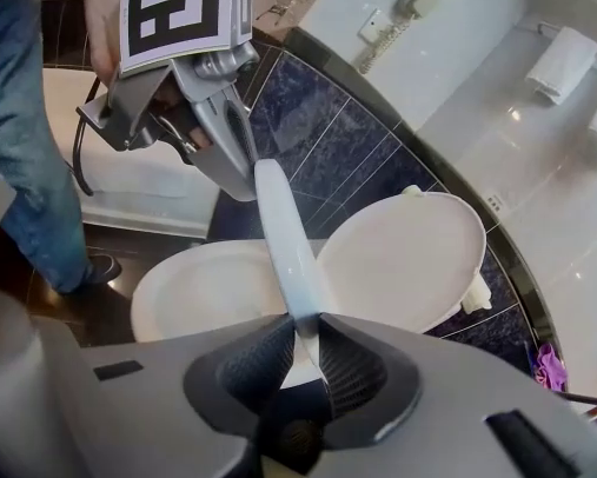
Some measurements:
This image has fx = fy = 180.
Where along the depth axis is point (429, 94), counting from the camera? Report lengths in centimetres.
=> 41.9 cm.
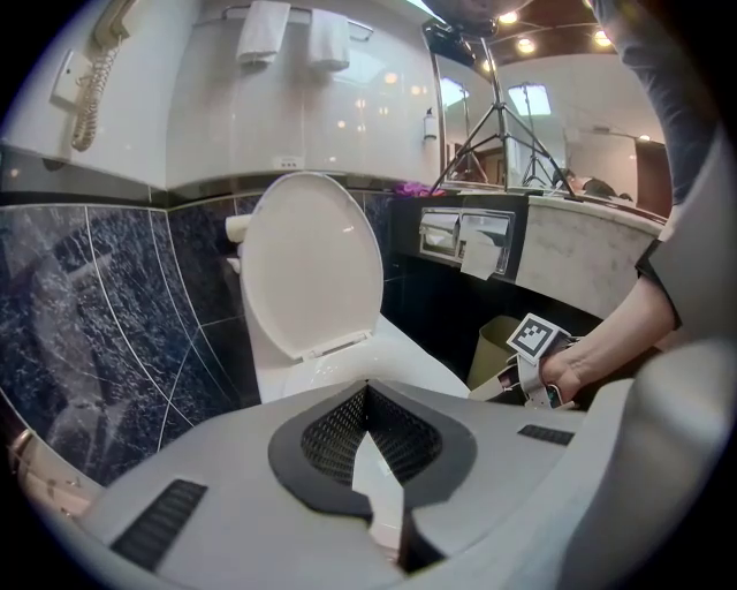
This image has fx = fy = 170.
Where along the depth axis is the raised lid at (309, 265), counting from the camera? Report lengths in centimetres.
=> 40.7 cm.
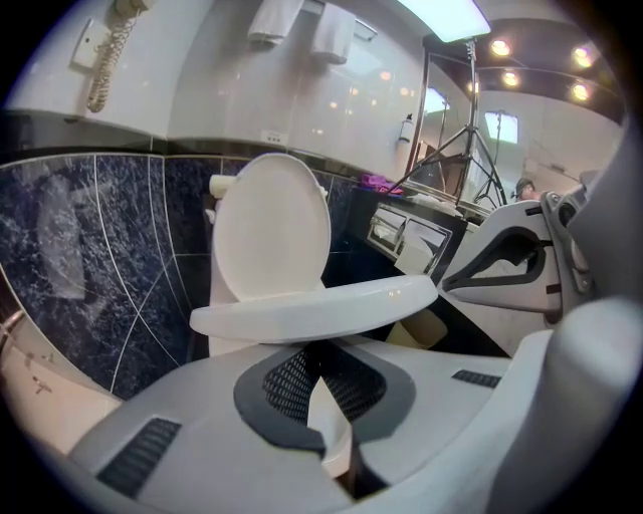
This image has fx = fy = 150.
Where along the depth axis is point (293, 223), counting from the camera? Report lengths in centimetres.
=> 45.6 cm.
